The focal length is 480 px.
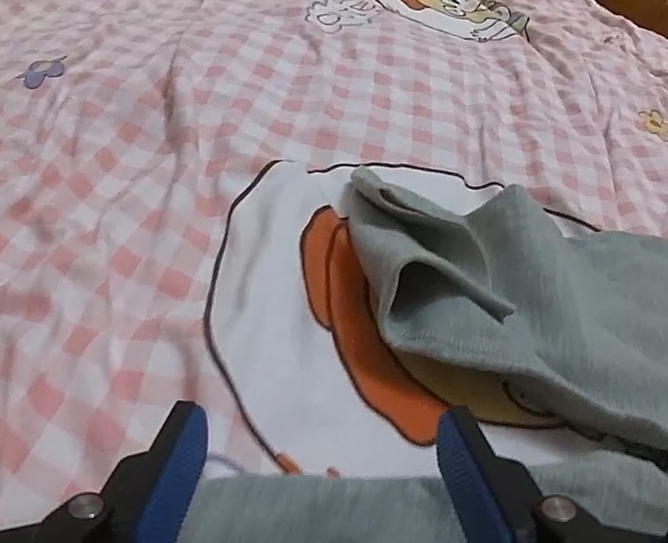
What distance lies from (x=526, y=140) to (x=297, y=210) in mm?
241

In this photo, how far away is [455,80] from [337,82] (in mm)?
119

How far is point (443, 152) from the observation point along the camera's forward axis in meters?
0.36

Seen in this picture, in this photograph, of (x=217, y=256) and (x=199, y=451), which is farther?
(x=217, y=256)

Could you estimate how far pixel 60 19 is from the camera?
0.44m

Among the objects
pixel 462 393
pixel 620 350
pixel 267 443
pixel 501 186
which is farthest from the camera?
pixel 501 186

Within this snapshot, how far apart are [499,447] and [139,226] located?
23.1 centimetres

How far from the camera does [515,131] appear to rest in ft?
1.32

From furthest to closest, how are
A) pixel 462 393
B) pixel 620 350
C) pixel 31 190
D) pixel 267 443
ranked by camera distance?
pixel 31 190 > pixel 620 350 > pixel 462 393 > pixel 267 443

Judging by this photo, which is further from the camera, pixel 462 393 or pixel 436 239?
pixel 436 239

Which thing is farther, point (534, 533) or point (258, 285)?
point (258, 285)

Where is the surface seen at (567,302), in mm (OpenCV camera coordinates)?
(135, 17, 254)

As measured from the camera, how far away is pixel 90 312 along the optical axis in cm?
21.5

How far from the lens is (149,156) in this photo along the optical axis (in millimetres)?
315

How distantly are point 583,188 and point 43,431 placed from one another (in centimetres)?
41.0

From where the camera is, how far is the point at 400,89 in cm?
40.7

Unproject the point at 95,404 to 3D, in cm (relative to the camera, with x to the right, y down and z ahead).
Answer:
(-10.2, 5.6, 18.1)

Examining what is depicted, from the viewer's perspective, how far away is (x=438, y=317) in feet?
0.70

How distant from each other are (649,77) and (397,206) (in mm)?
564

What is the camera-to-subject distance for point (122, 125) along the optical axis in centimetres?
32.5

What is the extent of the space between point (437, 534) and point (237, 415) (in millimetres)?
92

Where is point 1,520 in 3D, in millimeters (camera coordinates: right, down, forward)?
(-119, 89, 125)

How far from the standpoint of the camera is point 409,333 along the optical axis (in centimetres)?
20.9
